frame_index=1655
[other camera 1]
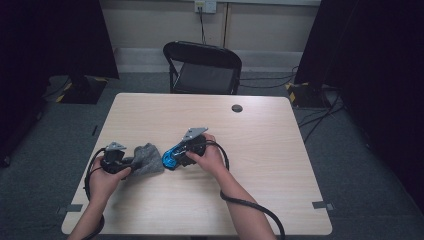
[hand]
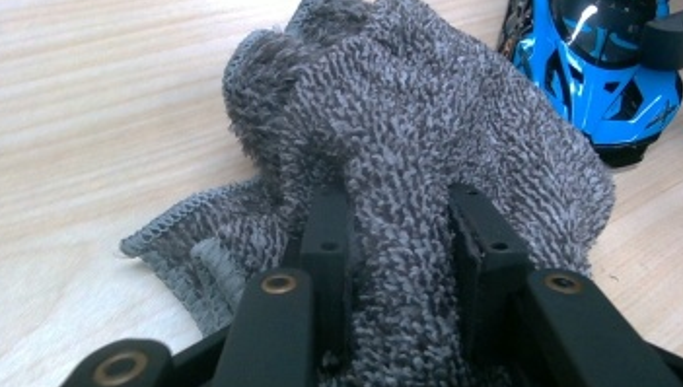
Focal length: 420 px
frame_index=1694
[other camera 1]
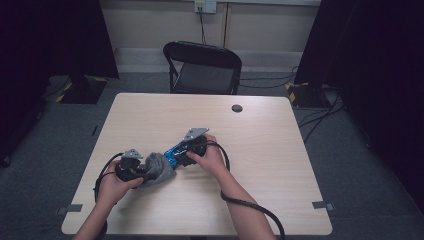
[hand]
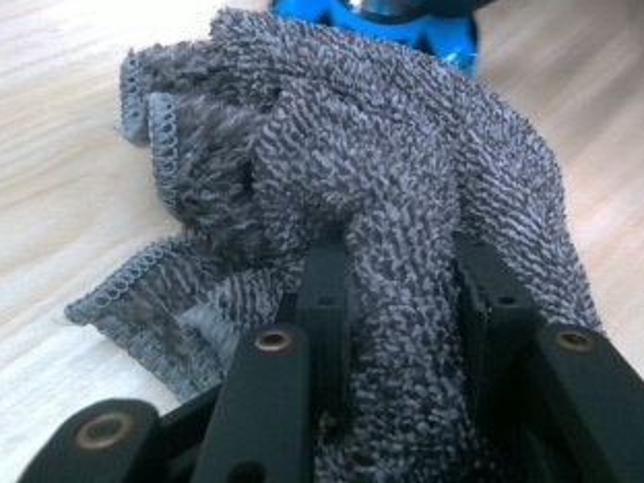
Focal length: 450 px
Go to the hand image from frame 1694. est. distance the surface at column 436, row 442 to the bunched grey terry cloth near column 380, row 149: 5.6 cm
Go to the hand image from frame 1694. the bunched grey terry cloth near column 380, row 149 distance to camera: 9.2 cm
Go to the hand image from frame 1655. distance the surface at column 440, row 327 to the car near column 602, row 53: 13.6 cm
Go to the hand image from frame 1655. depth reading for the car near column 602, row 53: 15.4 cm
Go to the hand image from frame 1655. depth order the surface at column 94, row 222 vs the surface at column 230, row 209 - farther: the surface at column 94, row 222
